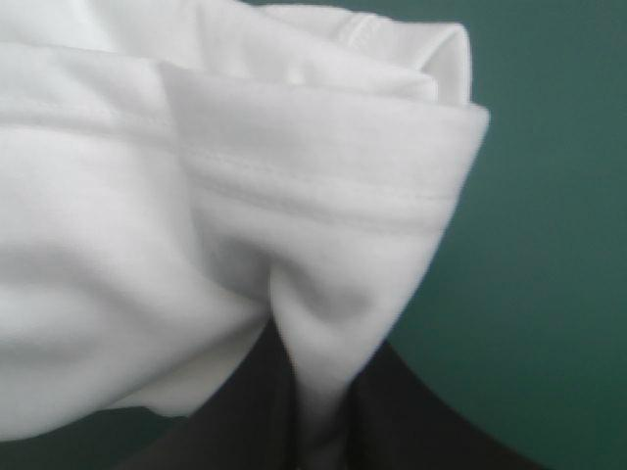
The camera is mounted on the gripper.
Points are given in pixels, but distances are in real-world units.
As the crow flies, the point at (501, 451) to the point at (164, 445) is 4.4 centimetres.
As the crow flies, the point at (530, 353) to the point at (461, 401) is 3.2 centimetres.
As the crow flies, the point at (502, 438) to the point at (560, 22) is 15.8 centimetres.
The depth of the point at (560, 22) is 18.1 centimetres.
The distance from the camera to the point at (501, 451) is 6.3 centimetres.
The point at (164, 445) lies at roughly 6.5 centimetres from the camera.
